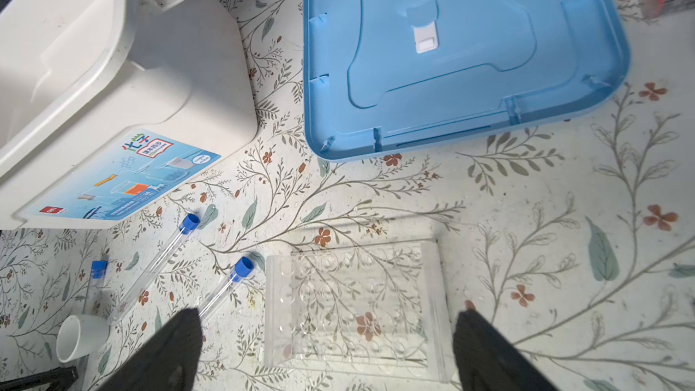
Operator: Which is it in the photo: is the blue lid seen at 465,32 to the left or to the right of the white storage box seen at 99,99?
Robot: right
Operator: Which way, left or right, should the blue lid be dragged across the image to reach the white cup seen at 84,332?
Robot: left
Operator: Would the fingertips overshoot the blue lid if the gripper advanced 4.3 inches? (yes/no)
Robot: No.
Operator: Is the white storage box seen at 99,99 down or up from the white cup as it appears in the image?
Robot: up
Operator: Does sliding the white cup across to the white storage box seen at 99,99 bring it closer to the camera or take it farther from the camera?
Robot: closer
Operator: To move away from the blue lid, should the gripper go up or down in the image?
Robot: down
